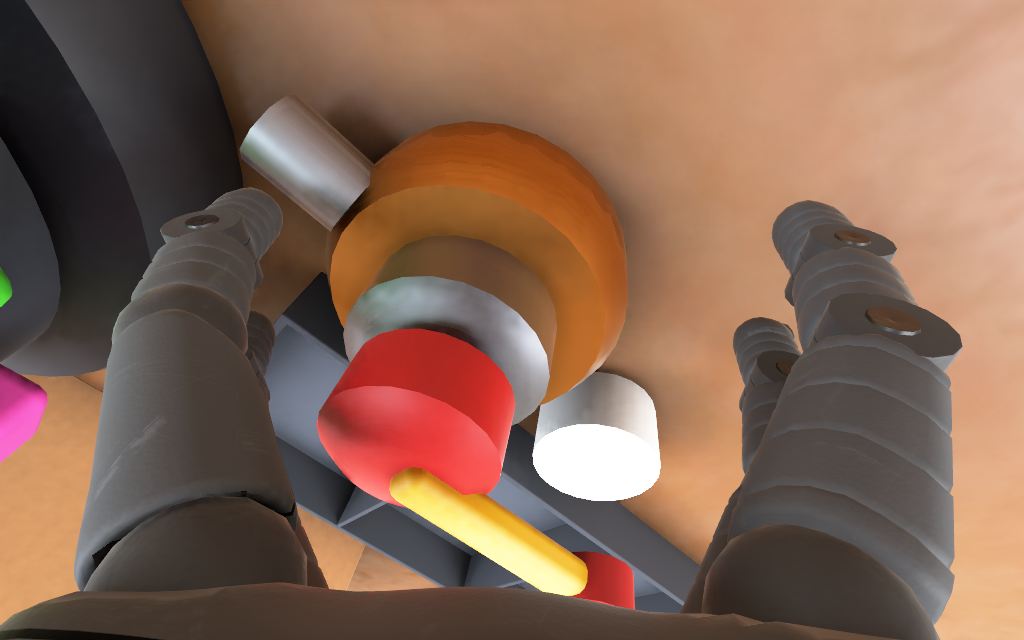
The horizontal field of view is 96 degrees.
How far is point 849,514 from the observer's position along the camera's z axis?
0.04 metres

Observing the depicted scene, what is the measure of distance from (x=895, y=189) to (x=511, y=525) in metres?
0.17

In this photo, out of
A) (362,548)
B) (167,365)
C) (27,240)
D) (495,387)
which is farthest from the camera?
(362,548)

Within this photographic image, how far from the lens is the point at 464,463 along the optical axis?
11.5 centimetres

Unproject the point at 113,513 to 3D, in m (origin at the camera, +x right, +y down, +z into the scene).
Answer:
(-0.038, 0.018, 0.044)

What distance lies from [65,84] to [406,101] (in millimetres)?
99

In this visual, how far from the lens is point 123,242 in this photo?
0.562 ft

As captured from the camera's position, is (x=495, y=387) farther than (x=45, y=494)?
No

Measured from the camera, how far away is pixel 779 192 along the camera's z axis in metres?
0.16

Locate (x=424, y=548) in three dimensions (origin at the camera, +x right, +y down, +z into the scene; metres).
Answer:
(-0.066, 0.172, 0.347)

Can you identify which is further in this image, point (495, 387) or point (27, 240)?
point (27, 240)

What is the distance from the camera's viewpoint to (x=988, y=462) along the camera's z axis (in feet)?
0.73

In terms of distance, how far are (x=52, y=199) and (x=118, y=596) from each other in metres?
0.20

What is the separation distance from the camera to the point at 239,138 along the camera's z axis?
18.7 cm

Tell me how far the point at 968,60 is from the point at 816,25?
44 mm

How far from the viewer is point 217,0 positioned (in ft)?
0.51

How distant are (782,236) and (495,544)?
0.362 feet

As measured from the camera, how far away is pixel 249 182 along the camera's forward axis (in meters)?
0.20

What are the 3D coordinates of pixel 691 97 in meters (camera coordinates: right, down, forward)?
(0.059, -0.073, 0.150)

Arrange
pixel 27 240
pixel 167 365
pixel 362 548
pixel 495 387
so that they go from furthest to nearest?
pixel 362 548, pixel 27 240, pixel 495 387, pixel 167 365

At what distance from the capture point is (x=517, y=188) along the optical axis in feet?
0.46

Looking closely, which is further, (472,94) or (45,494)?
(45,494)

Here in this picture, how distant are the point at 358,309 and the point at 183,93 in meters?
0.10
